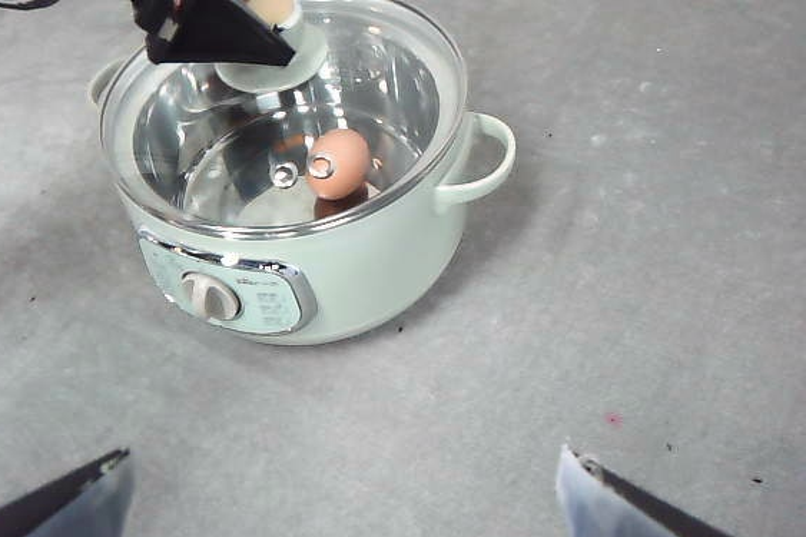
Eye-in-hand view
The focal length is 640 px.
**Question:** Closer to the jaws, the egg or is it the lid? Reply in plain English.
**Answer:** That's the egg.

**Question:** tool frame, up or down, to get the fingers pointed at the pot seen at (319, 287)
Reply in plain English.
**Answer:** Move the gripper down.

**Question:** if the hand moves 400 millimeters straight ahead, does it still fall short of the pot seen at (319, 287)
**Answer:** nope

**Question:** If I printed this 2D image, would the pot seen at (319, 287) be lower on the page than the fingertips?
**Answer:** Nope.

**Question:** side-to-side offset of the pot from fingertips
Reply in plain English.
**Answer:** Around 24 millimeters to the left.

